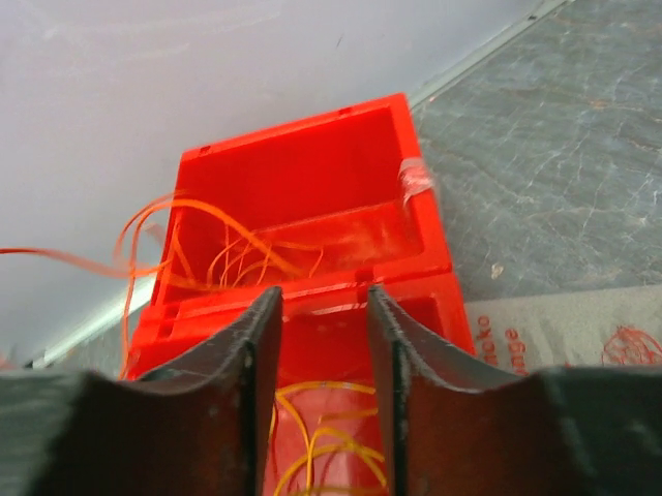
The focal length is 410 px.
Q: In this picture, how far from the camera is the spot at pixel (164, 81), in inches?
A: ~11.3 inches
Q: Please report the distance between the lens and the spot at pixel (220, 168). In inches, please.
A: ~9.9 inches
Q: In three-dimensional space, how far apart are the spot at pixel (164, 81) and the spot at pixel (220, 168), in inches?
A: ~3.7 inches
Q: Estimate depth: the spot at pixel (248, 67). In inches, please.
A: ~12.4 inches
Q: Estimate depth: the spot at pixel (341, 386). In inches, please.
A: ~8.3 inches
Q: How far is the spot at pixel (456, 146) from me, looking through this camera, in inches?
A: ~11.8 inches
Q: How far off is the spot at pixel (16, 19) from whoever took this picture, in inches?
A: ~8.9 inches
